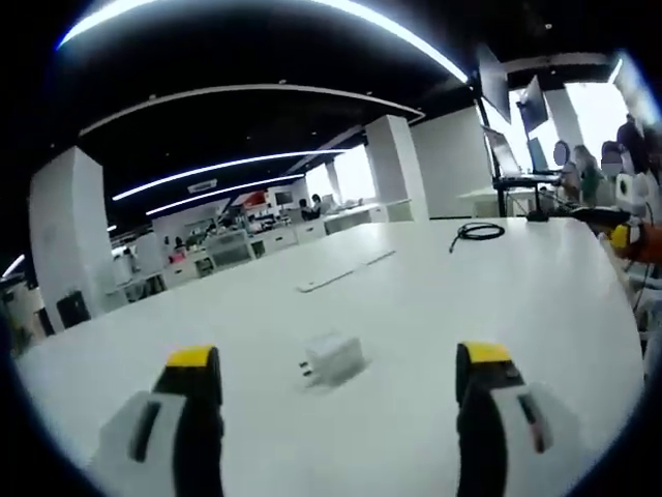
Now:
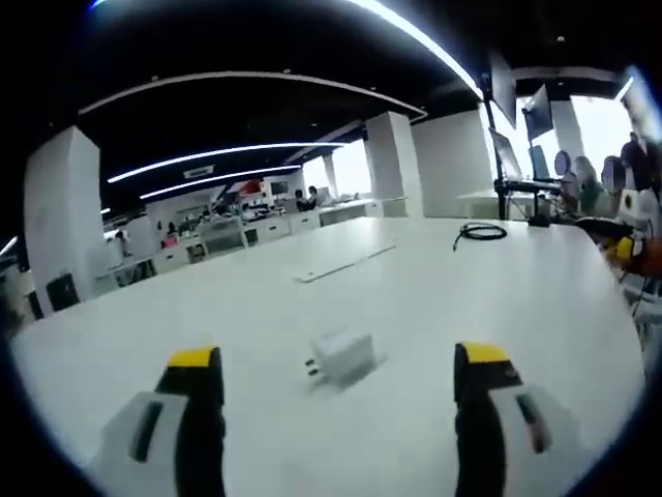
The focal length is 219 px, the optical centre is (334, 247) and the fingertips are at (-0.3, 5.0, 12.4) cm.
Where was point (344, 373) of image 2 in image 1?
[335, 373]
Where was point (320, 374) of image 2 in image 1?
[313, 375]
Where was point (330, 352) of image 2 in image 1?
[321, 354]
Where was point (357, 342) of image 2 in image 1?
[346, 344]
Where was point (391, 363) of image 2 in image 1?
[384, 364]
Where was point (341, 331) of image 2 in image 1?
[332, 334]
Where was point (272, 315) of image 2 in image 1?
[273, 323]
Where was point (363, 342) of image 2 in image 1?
[352, 344]
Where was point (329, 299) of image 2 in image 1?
[327, 307]
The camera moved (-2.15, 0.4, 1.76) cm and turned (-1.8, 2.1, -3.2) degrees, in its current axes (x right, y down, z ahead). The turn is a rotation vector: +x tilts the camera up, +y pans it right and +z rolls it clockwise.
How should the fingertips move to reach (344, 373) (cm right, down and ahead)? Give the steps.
Match in image 1: (335, 373)
Lens distortion: too large to triangulate
Depth by eye ≈ 17.6 cm
Right of the camera ≈ 0.9 cm
Down from the camera ≈ 11.5 cm
From the fingertips = (right, down, depth) - fingertips = (0.9, 11.5, 17.6) - (-0.3, 5.0, 12.4) = (1.2, 6.5, 5.2) cm
Between the fingers? no
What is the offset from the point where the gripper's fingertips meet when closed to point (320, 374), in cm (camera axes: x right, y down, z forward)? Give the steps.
Match in image 1: (313, 375)
Lens distortion: large, but it has little effect on this depth
With the camera's turn undone = (313, 375) rotated by (1.8, -2.1, 3.2) degrees = (298, 365)
Shift in x = 298 - 320 = -22 px
Pixels from centre = 298 - 334 = -36 px
Depth = (focal length × move right - pixels from centre × move ahead) / shift = (219 × (-2.15) - (-36) × 1.76) / (-22) = (-470.85 - (-63.36)) / (-22) = -407.49 / (-22) = 18.5 cm
Right of the camera ≈ -1.4 cm
Down from the camera ≈ 12.2 cm
From the fingertips = (right, down, depth) - fingertips = (-1.4, 12.2, 18.5) - (-0.3, 5.0, 12.4) = (-1.1, 7.2, 6.1) cm
Between the fingers? no
